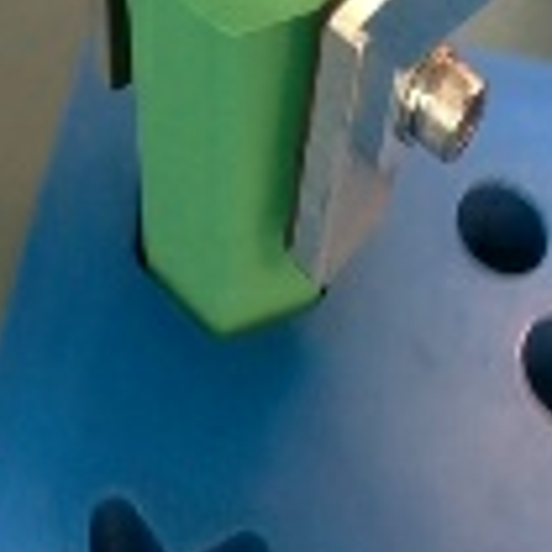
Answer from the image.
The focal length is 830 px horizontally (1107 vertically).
Which object lies further away from the lens, pixel (360, 144) or pixel (181, 365)? pixel (181, 365)
Where along the depth axis is pixel (417, 512), counting from the camera? approximately 0.151 meters
Please compute the straight-line distance between pixel (160, 417) and pixel (360, 144). approximately 0.058 meters
